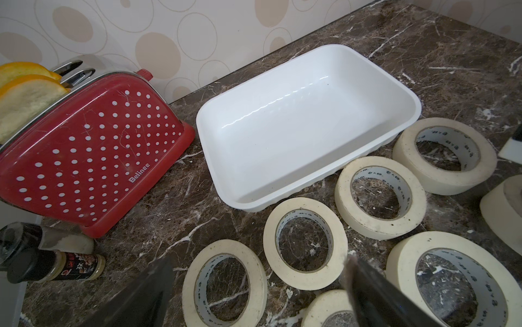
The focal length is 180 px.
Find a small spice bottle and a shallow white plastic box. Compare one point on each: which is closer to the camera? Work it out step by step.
Small spice bottle: at (42, 269), depth ~ 25.3 cm
Shallow white plastic box: at (307, 117), depth ~ 40.0 cm
Depths: 25.3 < 40.0
Closer: small spice bottle
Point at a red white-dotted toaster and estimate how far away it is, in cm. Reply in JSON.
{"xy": [91, 153], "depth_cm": 28.0}
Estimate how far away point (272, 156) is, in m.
0.372
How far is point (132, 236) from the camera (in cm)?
35.1
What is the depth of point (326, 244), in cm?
28.2
